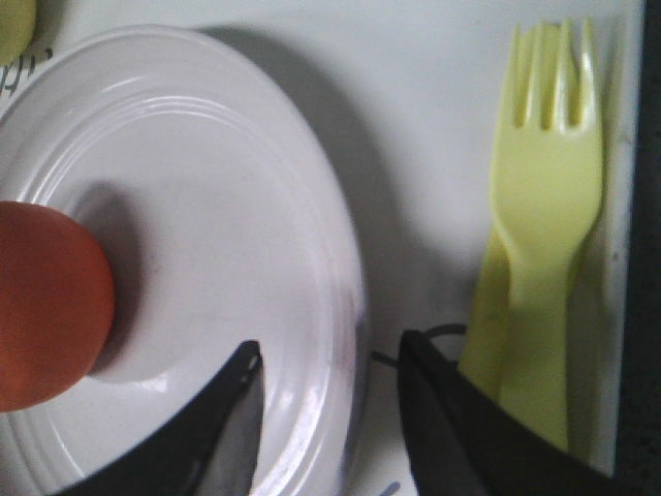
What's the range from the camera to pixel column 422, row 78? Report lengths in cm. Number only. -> 14.8
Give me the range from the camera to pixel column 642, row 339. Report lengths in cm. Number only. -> 12.1
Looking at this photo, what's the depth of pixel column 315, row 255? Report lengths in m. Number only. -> 0.160
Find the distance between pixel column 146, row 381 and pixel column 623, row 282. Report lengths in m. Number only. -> 0.158
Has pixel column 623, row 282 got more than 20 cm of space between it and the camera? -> no
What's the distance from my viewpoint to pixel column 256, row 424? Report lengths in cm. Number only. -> 10.4
